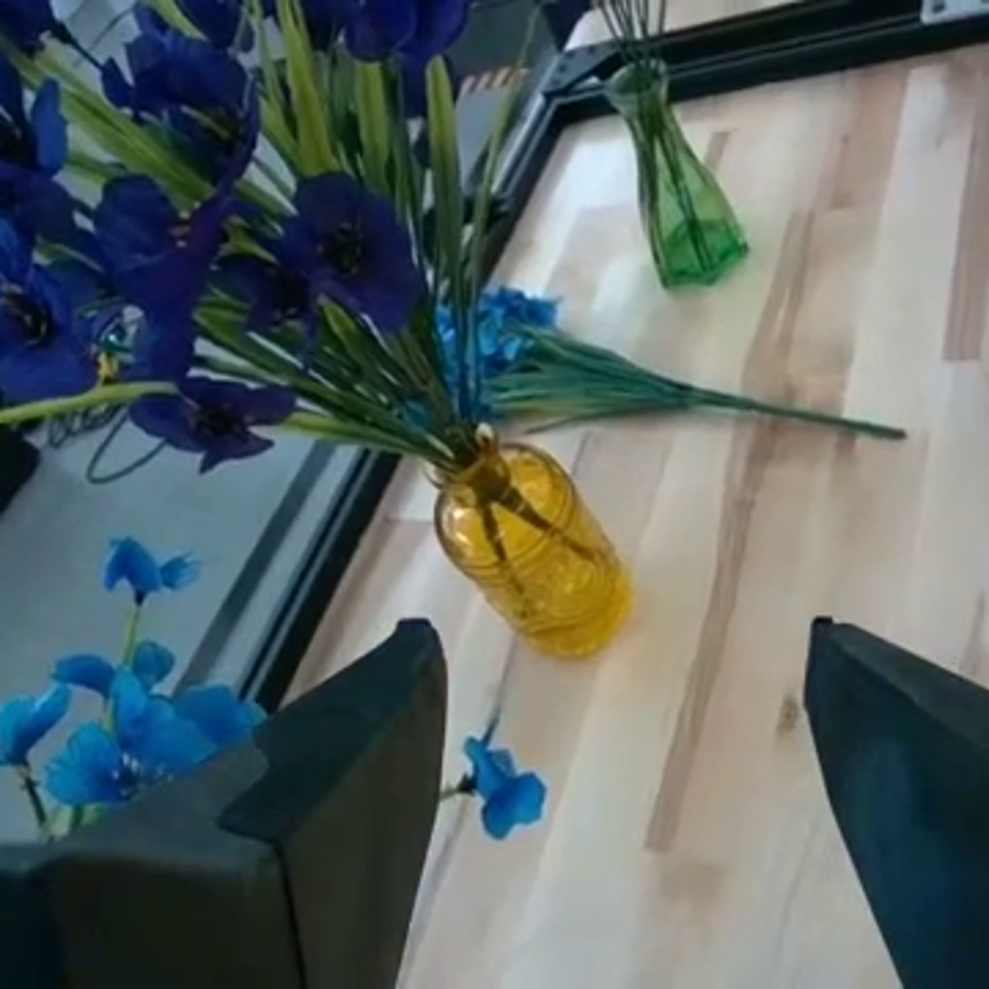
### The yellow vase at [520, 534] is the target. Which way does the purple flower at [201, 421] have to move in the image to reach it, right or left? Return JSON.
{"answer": "right"}

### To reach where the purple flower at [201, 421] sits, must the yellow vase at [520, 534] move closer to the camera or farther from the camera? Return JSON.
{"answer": "closer"}

